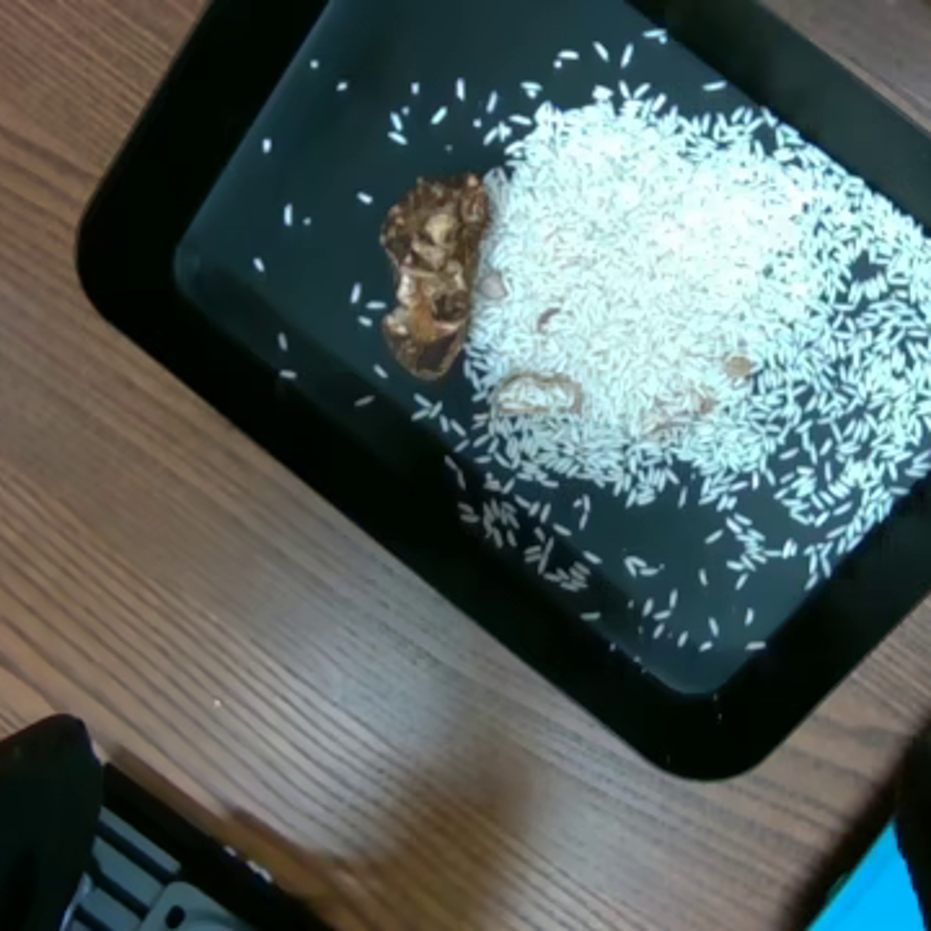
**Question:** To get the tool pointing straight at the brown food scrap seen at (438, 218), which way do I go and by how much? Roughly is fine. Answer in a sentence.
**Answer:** Move 0.02 metres to the left and 0.03 metres up.

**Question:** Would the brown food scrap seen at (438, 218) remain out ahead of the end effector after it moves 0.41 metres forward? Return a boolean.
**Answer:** False

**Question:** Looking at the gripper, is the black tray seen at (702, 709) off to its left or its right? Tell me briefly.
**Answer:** Right, judging by the image.

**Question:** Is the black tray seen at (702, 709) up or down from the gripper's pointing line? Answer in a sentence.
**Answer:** For pointing at the black tray seen at (702, 709), the required vertical shift in gripper coordinates is down.

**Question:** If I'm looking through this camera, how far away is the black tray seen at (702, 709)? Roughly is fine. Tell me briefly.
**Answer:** Around 0.29 metres.

